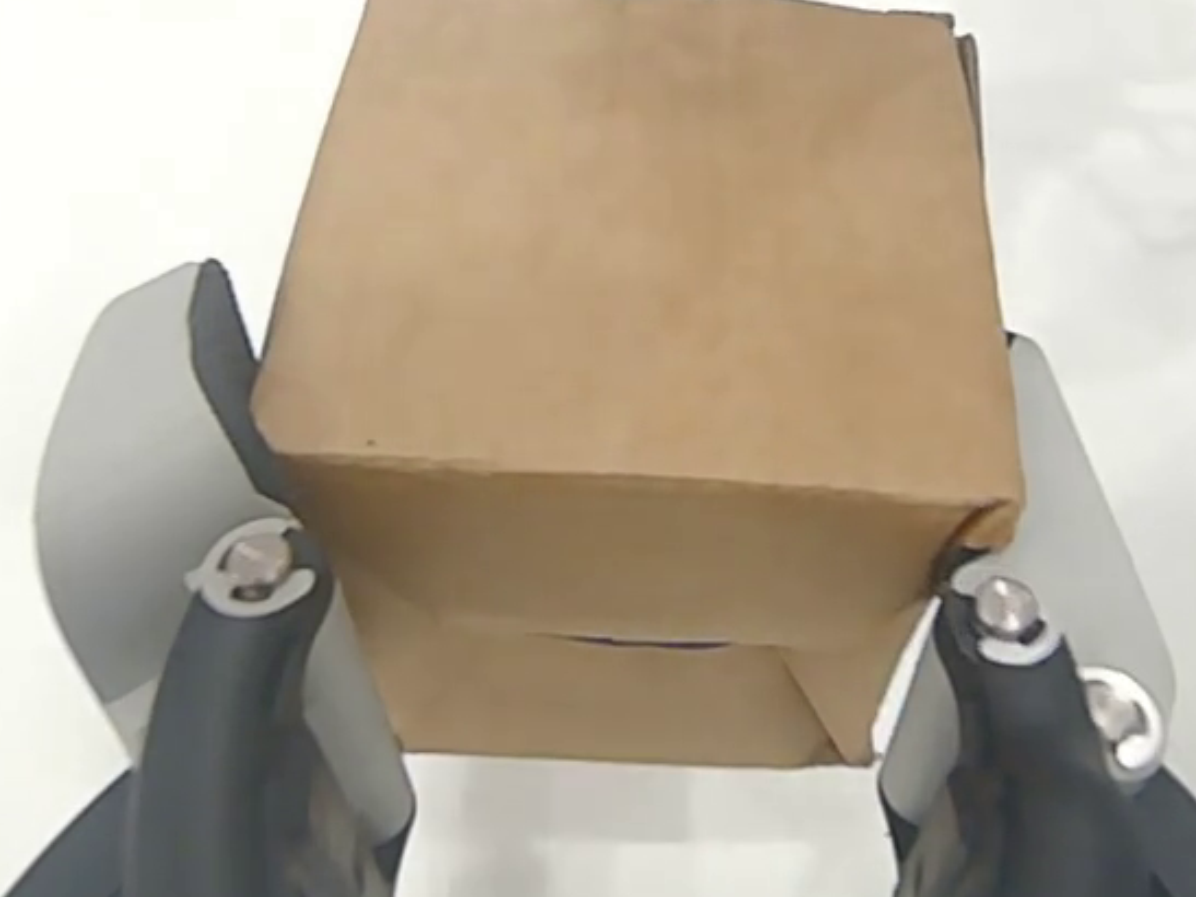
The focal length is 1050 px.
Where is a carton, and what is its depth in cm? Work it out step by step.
Pixel: (648, 268)
Edge pixels: (261, 353), (1008, 396)
Apparent size = √((1008 - 261)² + (396 - 353)²) = 748 px
True size ≈ 7.2 cm
Distance from the camera = focal length · true size / apparent size = 1050 · 7.2 / 748 = 10.1 cm
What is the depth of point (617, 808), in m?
0.22
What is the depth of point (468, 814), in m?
0.22
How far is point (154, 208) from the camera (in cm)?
32.7
